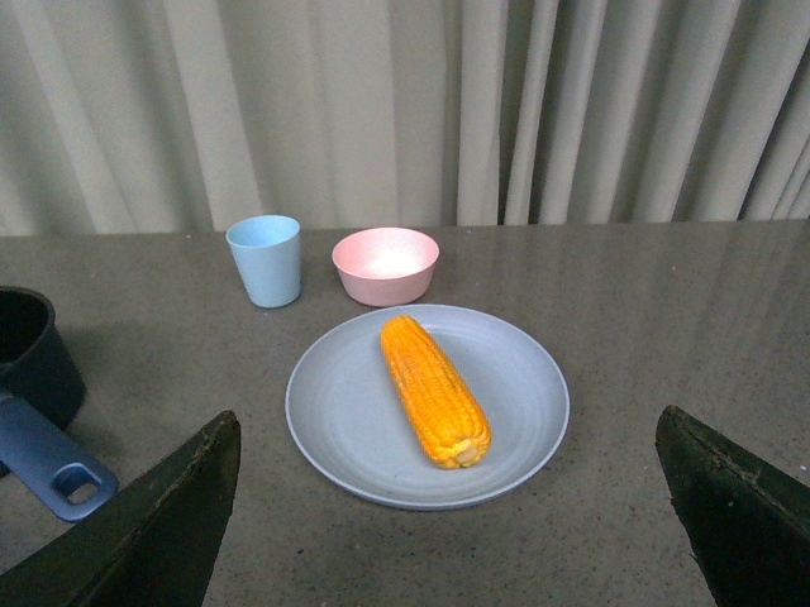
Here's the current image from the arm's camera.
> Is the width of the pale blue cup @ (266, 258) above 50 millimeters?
yep
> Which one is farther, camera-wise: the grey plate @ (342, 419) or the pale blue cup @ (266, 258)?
the pale blue cup
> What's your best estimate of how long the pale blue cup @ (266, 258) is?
10.3 centimeters
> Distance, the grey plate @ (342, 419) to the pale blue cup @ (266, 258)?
19.6 centimeters
